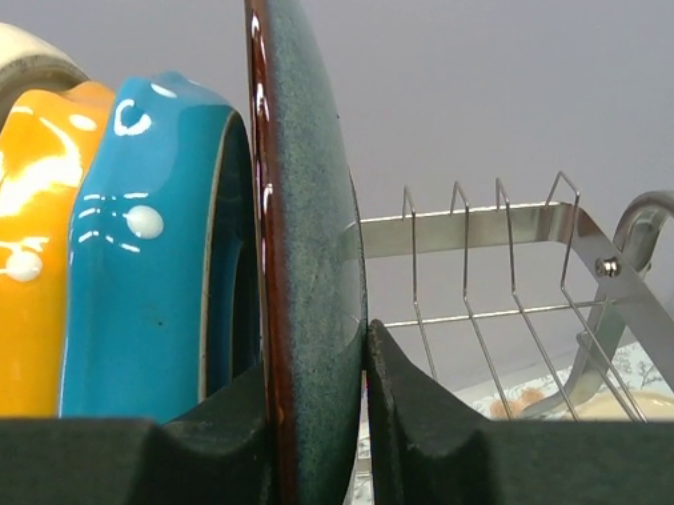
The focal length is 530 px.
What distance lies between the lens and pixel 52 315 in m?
0.106

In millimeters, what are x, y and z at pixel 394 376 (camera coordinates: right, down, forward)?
(11, 24, 100)

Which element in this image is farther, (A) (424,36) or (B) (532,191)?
(B) (532,191)

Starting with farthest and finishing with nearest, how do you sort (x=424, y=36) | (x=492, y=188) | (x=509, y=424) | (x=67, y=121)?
(x=492, y=188)
(x=424, y=36)
(x=67, y=121)
(x=509, y=424)

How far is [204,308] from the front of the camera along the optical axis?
114 mm

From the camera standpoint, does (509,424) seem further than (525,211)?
No

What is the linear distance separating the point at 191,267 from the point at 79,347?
0.027 meters

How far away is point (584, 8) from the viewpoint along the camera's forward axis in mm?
438

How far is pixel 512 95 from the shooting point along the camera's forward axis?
45.8cm

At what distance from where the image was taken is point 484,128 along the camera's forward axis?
468 millimetres

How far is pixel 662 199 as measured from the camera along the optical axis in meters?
0.234

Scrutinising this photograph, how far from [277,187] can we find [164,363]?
0.047 meters

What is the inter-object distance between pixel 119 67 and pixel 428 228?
0.764 feet

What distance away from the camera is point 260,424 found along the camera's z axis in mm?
77

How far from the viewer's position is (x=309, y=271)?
0.291 feet

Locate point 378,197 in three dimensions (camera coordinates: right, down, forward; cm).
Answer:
(3.8, -4.9, 47.1)

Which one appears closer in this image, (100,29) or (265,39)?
(265,39)

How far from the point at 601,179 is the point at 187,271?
0.540m

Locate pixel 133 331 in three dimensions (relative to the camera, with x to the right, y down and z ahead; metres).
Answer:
(-0.041, 0.016, 0.104)

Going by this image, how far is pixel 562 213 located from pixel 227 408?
27.7 cm

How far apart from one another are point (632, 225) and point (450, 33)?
0.741ft

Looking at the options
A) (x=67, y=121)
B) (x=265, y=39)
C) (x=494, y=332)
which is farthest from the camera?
(x=494, y=332)

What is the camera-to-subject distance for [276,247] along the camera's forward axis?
84 millimetres
